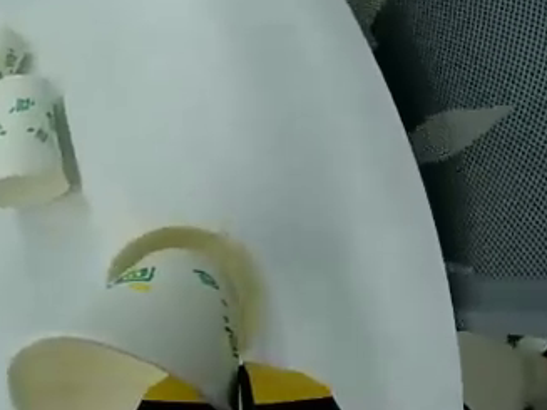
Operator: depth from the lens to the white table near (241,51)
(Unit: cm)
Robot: 24.9 centimeters
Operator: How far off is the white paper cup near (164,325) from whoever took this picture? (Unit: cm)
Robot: 8.5 centimeters
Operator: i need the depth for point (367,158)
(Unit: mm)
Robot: 252 millimeters
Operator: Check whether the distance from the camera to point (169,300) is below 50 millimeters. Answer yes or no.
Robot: No
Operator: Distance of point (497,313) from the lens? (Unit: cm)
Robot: 22.9 centimeters
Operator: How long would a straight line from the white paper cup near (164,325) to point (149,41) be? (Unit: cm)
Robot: 23.7 centimeters
